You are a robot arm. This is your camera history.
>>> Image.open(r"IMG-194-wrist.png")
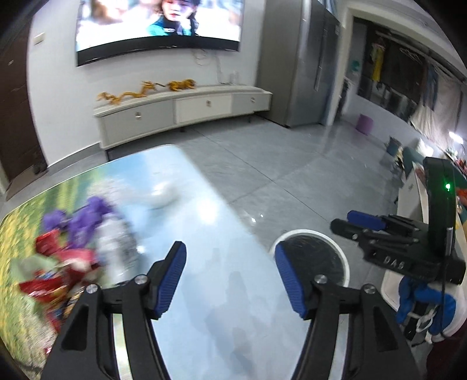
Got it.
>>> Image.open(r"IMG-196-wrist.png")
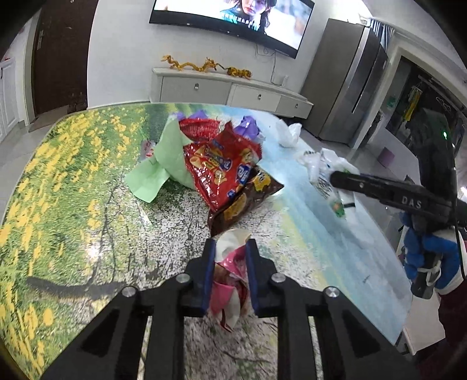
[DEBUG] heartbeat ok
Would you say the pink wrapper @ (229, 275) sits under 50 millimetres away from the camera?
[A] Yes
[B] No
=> [B]
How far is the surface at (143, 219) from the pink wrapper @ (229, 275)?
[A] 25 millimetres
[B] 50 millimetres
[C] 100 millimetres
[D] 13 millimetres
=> [C]
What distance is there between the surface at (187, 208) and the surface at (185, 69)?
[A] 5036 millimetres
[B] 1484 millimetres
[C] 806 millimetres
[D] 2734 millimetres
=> [B]
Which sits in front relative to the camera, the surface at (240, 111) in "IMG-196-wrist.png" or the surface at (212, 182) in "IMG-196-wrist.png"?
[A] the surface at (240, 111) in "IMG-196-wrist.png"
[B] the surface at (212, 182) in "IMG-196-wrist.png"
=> [B]
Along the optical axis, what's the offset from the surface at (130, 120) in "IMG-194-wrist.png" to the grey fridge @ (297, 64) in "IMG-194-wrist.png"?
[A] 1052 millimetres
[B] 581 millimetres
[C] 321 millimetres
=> [C]
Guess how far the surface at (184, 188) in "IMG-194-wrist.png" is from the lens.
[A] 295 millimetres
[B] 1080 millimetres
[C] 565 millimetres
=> [A]
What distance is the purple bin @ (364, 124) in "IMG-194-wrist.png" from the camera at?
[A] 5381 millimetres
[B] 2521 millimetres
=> [B]
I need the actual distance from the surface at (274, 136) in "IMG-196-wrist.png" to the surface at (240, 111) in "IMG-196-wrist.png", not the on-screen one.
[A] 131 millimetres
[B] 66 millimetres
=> [A]
